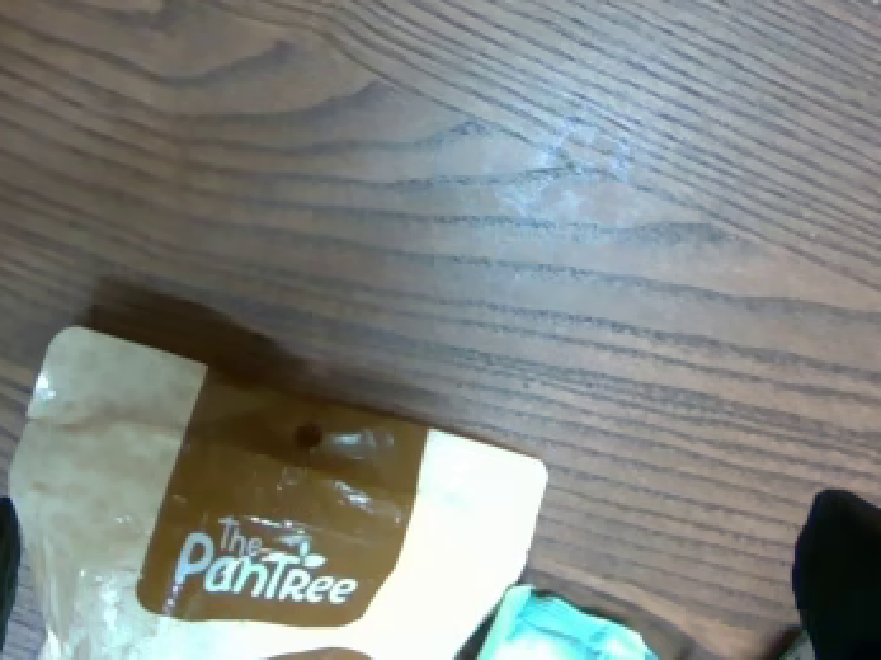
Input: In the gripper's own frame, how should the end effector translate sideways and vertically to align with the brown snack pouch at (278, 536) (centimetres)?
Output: Left by 3.2cm, down by 10.3cm.
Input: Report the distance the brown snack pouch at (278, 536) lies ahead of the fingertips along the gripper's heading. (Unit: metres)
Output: Roughly 0.097m.
